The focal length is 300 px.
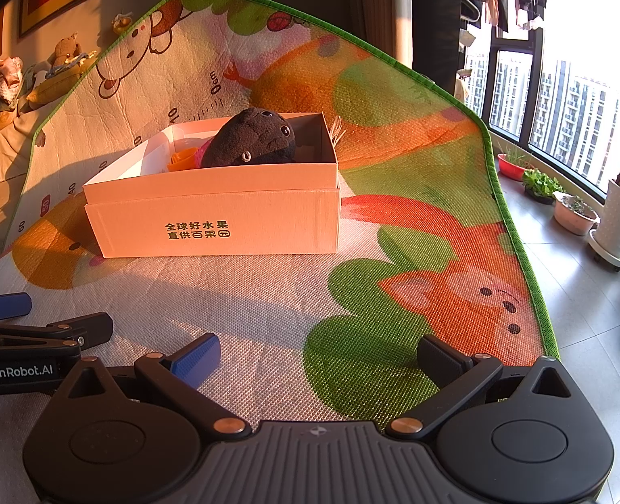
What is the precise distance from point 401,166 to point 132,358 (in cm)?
33.6

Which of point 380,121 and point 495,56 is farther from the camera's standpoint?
point 495,56

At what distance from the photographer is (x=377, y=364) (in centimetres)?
14.0

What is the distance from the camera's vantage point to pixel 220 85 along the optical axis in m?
0.435

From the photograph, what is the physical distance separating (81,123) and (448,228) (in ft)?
2.455

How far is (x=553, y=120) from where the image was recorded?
1.654 meters

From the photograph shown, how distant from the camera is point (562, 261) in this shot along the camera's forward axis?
3.456 ft

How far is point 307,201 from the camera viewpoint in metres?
0.189

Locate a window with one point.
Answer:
(572, 115)

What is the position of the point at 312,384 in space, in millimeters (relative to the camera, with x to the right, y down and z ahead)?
(1, 62, 132)

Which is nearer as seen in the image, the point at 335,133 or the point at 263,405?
the point at 263,405

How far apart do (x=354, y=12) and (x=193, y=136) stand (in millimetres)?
837

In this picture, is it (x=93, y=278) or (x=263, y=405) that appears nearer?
(x=263, y=405)

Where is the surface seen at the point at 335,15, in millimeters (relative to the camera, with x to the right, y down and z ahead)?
(85, -863, 838)

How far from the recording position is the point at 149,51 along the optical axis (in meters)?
0.427

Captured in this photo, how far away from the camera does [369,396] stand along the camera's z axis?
4.94 inches

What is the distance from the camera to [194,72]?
43.9 centimetres

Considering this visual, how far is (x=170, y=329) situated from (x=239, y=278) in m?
0.057
